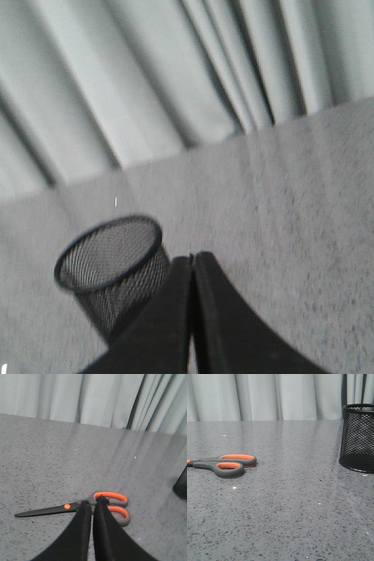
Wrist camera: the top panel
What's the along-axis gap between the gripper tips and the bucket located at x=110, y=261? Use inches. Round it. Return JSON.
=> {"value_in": 8}
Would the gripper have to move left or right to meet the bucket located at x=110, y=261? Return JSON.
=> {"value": "left"}
